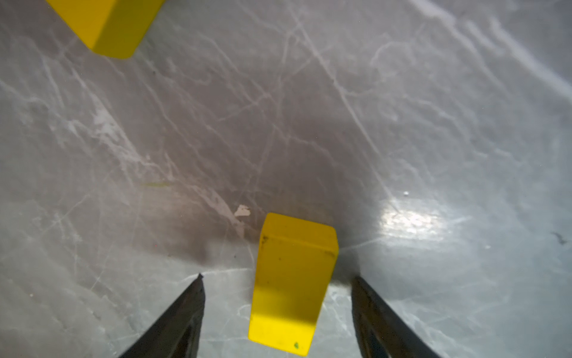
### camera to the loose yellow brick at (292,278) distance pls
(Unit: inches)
3.2 inches

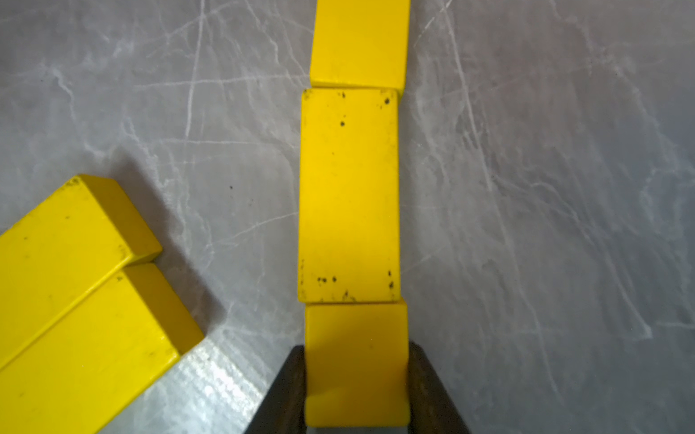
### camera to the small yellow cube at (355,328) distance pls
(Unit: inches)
3.6 inches

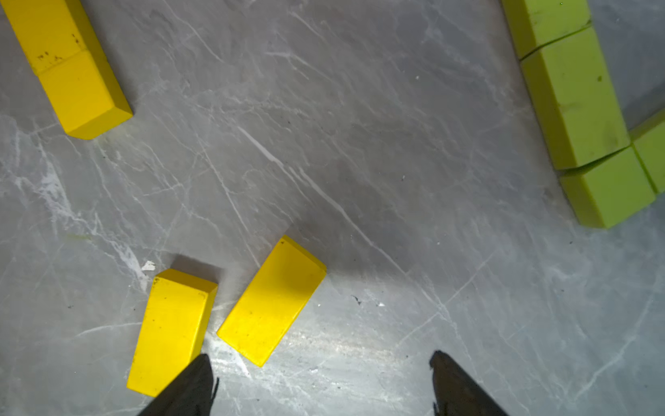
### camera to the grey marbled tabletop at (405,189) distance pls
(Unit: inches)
6.2 inches

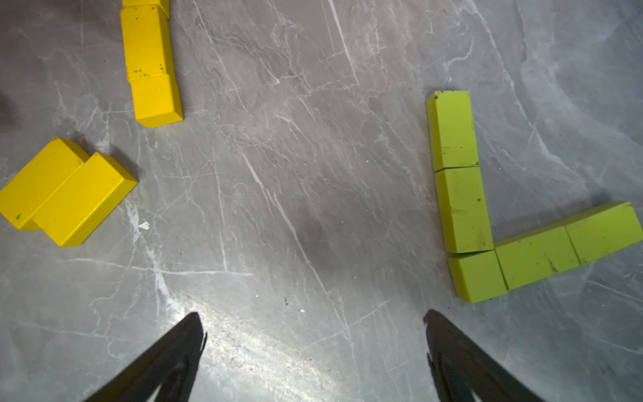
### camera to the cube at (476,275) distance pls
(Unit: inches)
6.5 inches

